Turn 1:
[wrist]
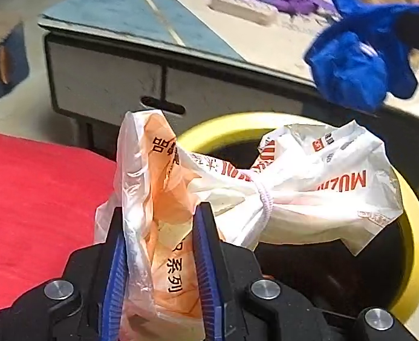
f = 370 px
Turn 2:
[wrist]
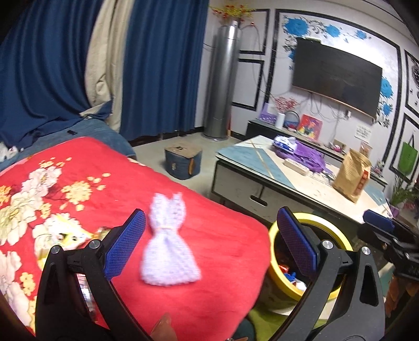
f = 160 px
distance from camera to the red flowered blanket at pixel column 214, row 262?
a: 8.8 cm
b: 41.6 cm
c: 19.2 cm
c
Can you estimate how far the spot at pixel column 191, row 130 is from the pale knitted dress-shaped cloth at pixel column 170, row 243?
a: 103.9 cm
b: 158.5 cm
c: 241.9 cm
c
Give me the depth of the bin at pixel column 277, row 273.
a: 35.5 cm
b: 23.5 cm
b
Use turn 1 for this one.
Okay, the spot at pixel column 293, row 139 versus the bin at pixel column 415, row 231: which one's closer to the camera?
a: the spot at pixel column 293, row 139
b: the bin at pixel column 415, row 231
a
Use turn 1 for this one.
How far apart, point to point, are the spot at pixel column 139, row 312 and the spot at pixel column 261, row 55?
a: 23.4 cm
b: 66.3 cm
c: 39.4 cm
b
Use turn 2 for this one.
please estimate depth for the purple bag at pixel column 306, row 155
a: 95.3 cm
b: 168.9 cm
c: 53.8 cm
a
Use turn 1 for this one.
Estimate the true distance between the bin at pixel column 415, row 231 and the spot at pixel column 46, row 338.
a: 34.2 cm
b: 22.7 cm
a
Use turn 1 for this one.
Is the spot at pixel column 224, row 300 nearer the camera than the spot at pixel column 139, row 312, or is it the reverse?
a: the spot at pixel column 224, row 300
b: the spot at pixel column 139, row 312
a
